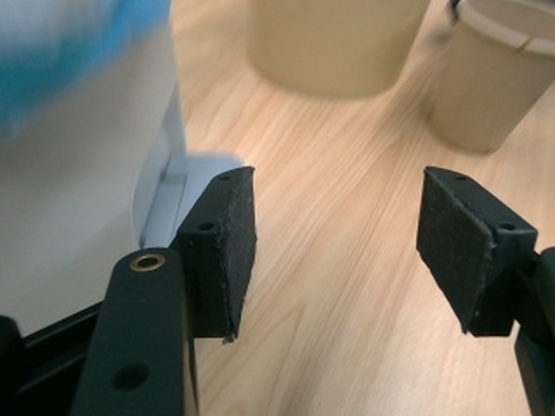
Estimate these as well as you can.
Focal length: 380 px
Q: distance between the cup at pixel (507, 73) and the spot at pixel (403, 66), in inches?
4.2 in
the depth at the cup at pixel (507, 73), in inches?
7.9 in
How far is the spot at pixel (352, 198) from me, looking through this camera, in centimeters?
21.9 cm
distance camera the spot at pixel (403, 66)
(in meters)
0.296 m
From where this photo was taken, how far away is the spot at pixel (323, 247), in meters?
0.196 m
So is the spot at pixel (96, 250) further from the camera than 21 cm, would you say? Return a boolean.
False
